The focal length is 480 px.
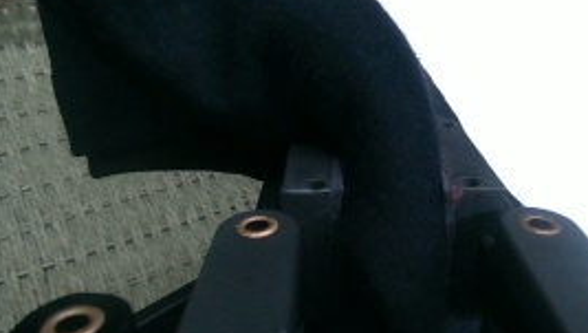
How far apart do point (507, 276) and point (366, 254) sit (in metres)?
0.025

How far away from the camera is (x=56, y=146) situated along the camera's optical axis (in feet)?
1.000

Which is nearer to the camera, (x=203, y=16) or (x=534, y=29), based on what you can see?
(x=203, y=16)

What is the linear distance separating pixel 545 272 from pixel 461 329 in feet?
0.098

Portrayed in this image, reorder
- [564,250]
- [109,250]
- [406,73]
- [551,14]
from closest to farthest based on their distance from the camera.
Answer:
[564,250], [406,73], [109,250], [551,14]

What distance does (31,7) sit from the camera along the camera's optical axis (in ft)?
1.148

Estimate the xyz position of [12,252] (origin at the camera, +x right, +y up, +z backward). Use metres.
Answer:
(-0.149, -0.046, -0.270)

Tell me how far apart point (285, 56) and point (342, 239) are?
0.038 meters

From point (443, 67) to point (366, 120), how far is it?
34.0 centimetres

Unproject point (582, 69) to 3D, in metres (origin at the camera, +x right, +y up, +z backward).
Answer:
(0.278, 0.094, -0.435)

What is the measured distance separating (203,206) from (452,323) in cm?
23.0

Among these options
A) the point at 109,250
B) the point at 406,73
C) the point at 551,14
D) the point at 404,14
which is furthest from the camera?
the point at 551,14

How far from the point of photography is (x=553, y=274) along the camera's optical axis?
6.2 centimetres

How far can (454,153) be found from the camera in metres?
0.095

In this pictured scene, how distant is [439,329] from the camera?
0.269ft

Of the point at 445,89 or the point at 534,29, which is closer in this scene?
the point at 445,89

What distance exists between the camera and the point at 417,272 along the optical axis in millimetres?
83

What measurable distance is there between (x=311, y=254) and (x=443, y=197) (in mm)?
26

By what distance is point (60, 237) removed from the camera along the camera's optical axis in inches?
10.97

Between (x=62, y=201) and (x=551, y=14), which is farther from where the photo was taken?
(x=551, y=14)

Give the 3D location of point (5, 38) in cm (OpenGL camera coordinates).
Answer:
(-18.5, 8.2, -33.5)

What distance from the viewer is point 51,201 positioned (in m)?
0.288

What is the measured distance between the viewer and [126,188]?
299 millimetres
